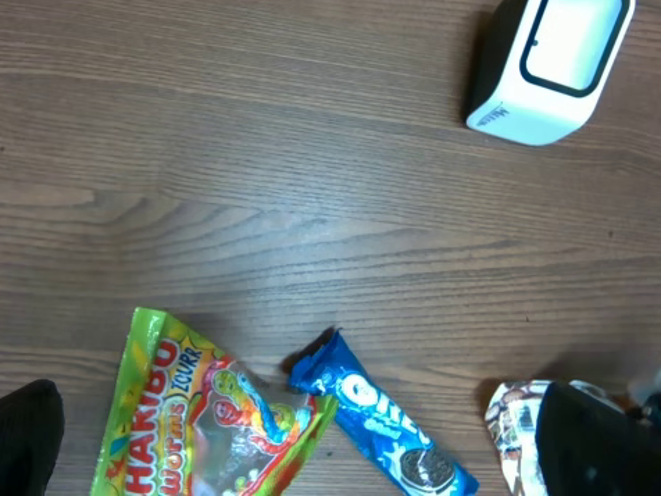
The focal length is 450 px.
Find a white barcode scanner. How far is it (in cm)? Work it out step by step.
Location: (556, 35)
Endpoints: (484, 46), (606, 77)
Size in the image = sqrt((606 - 484)**2 + (77 - 46)**2) = 126 px
True size ~ 10.0 cm
Distance from the camera = focal length * true size / size in the image = 450 * 10.0 / 126 = 35.7 cm
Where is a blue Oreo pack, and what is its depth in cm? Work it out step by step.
Location: (392, 441)
Endpoints: (361, 451), (404, 411)
Size in the image = sqrt((404 - 361)**2 + (451 - 411)**2) = 59 px
True size ~ 4.7 cm
Distance from the camera = focal length * true size / size in the image = 450 * 4.7 / 59 = 35.8 cm
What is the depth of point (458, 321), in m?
0.404
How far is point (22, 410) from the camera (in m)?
0.081
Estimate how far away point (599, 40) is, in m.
0.349
